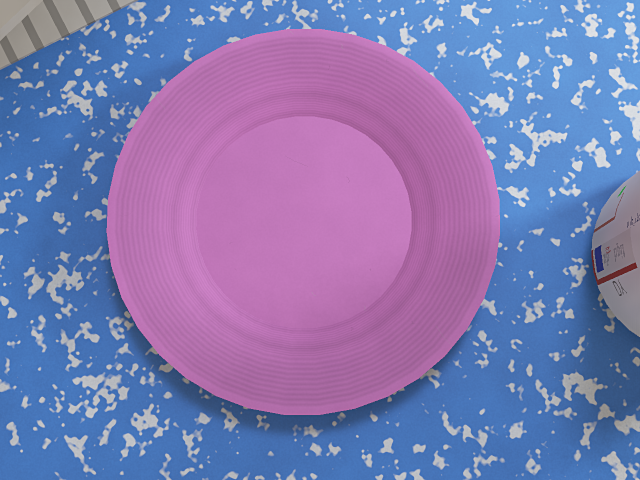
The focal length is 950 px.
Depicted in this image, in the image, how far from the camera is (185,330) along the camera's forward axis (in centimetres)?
38.4

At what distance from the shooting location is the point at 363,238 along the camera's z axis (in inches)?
15.66

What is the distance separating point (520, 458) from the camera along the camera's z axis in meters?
0.386

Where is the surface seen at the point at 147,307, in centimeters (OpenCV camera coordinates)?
(-6.9, 2.7, 38.4)

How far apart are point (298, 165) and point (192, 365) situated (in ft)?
0.310

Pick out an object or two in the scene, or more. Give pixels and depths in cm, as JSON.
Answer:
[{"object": "plate", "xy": [303, 222], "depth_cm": 39.9}]

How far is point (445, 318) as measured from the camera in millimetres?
382

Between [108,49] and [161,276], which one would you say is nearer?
[161,276]

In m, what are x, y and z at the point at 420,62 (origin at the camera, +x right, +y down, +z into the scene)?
(0.044, -0.077, 0.414)

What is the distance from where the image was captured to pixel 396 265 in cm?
39.6

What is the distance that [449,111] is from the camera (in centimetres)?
39.6

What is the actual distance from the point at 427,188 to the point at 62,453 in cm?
18.5

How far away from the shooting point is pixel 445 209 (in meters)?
0.393

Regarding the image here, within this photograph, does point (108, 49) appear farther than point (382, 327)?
Yes

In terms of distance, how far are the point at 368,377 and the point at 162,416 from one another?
86mm

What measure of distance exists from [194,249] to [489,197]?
0.123 m

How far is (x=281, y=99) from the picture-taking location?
405 mm
